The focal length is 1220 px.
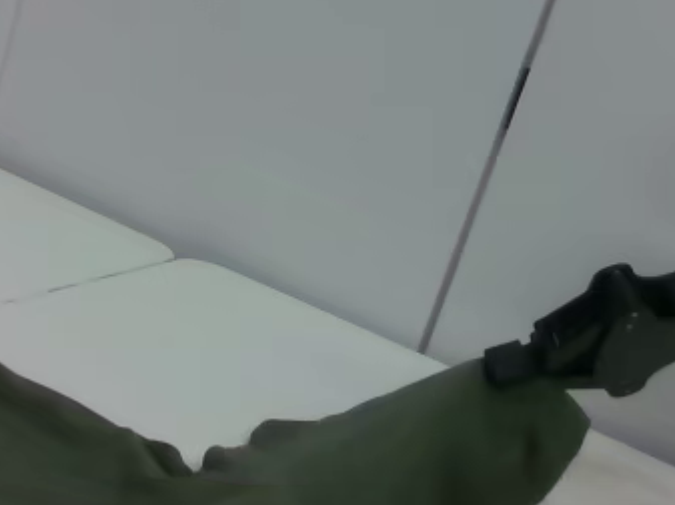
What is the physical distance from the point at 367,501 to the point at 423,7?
386 millimetres

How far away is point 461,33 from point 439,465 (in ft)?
1.10

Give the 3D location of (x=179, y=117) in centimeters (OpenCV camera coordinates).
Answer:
(-11.4, -9.7, 86.9)

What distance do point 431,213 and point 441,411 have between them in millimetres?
267

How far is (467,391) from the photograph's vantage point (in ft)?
1.92

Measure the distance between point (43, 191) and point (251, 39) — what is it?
0.20 m

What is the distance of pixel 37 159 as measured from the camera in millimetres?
912

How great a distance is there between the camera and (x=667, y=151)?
2.526 feet

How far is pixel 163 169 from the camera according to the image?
0.88 metres

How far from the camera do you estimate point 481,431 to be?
1.901 feet

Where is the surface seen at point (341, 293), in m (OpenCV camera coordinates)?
(0.003, 0.028, 0.849)

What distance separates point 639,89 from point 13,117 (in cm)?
45.6

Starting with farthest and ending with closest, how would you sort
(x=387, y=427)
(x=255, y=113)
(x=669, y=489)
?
(x=255, y=113), (x=669, y=489), (x=387, y=427)

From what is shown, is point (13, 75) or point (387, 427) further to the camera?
point (13, 75)

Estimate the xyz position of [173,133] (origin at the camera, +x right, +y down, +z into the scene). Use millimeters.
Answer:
(-118, -86, 872)

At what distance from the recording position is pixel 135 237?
33.75 inches

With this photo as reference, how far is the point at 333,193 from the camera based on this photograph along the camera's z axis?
84.0 cm

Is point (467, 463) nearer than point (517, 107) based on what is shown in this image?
Yes

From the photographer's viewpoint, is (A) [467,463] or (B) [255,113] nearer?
(A) [467,463]

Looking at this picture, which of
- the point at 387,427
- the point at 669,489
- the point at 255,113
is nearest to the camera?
the point at 387,427

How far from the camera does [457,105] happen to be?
80.5 cm

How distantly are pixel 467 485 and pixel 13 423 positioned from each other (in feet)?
0.68

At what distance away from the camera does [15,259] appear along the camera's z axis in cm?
72.8
